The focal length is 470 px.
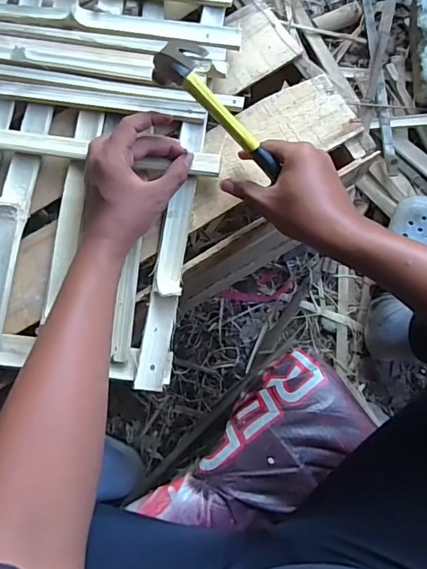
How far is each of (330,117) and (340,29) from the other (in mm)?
495

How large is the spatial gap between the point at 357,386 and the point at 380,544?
417mm

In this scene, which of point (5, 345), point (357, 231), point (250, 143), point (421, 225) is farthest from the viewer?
point (421, 225)

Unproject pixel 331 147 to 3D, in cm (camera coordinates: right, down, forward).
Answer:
(12.9, -15.1, 49.1)

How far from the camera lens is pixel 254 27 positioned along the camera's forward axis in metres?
0.511

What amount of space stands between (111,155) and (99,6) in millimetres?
221

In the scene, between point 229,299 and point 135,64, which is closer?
point 135,64

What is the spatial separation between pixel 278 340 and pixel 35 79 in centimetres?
55.8

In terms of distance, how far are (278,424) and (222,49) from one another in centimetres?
43.7

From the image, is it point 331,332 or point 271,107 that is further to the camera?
point 331,332

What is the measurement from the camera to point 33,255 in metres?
0.512

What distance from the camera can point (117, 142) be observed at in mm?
430

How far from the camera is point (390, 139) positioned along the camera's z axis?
0.784 metres

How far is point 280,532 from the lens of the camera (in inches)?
19.00

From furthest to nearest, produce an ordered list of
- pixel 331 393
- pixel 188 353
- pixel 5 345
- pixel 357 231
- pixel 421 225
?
pixel 188 353
pixel 421 225
pixel 331 393
pixel 5 345
pixel 357 231

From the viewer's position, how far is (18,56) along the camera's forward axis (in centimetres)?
49.5

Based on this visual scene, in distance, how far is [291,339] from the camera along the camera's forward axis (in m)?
0.829

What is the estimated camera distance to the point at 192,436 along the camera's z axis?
31.06 inches

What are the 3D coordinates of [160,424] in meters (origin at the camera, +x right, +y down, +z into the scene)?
(-0.086, 0.223, 0.815)

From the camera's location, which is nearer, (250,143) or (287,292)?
(250,143)

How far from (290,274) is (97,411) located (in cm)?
50.2

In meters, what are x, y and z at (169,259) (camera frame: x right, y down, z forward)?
(-0.046, -0.028, 0.489)

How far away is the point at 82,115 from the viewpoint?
0.503m
